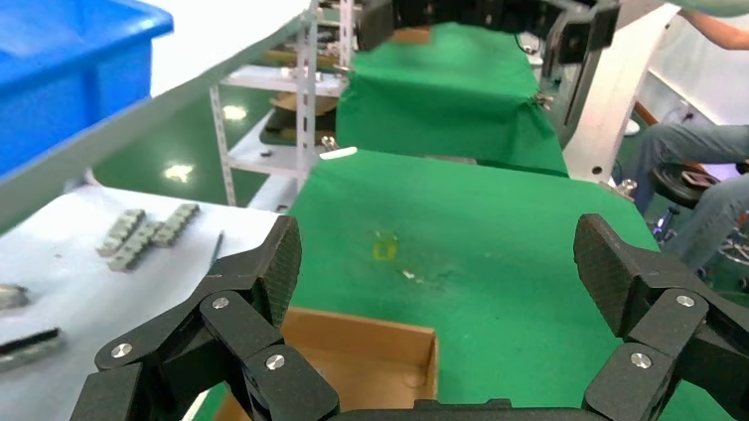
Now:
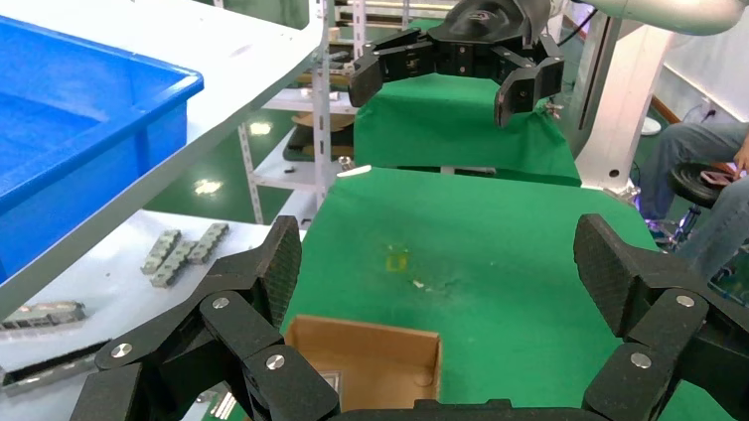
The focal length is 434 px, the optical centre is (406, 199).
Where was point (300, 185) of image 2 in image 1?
[277, 169]
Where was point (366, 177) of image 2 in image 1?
[351, 159]
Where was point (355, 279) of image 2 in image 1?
[339, 267]
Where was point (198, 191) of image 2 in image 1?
[167, 173]
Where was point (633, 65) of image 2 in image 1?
[621, 61]
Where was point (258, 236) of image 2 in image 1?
[232, 221]
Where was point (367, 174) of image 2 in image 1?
[352, 156]
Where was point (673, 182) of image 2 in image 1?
[654, 181]
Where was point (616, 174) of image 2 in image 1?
[598, 171]
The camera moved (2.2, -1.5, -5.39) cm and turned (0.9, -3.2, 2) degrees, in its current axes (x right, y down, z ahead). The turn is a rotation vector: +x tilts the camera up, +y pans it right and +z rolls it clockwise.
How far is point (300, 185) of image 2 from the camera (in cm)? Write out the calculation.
Match in image 1: (277, 169)
Lens distortion: small
Without the rotation = (277, 169) rotated by (-0.9, 3.2, -2) degrees = (302, 180)
Shift in y = 180 − 185 = -5 px, too small to triangulate
Estimated depth ≈ 159.2 cm
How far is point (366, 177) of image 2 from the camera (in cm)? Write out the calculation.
Match in image 1: (351, 159)
Lens distortion: small
Without the rotation = (351, 159) rotated by (-0.9, 3.2, -2) degrees = (374, 168)
Shift in y = 168 − 177 = -9 px, too small to triangulate
Estimated depth ≈ 87.7 cm
